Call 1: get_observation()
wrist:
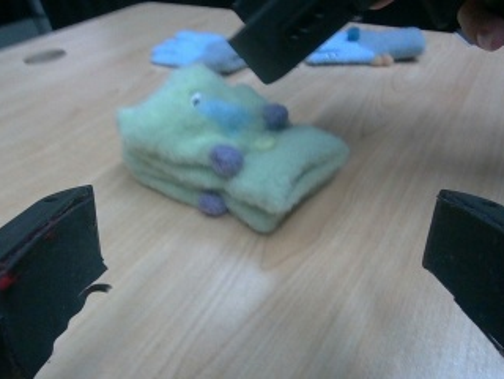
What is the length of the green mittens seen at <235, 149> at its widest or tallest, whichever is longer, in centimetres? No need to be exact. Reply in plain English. It comes to about 10 centimetres.
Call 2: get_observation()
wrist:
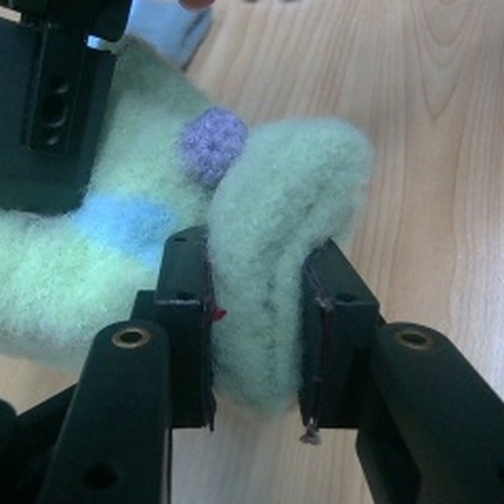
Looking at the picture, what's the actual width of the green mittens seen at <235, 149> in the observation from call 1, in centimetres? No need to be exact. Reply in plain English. About 7 centimetres.
